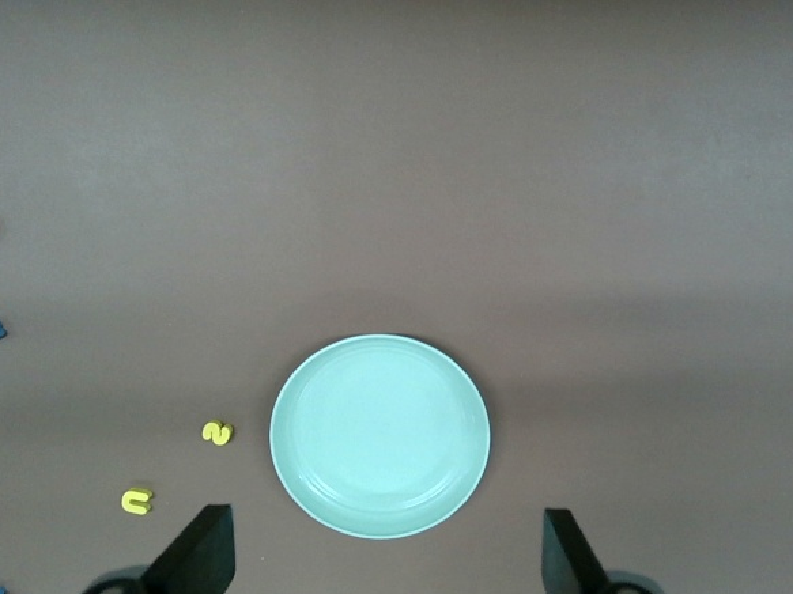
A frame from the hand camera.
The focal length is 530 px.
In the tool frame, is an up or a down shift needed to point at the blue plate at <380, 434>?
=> Move the gripper down.
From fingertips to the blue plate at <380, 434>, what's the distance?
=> 33.7 centimeters in a straight line.
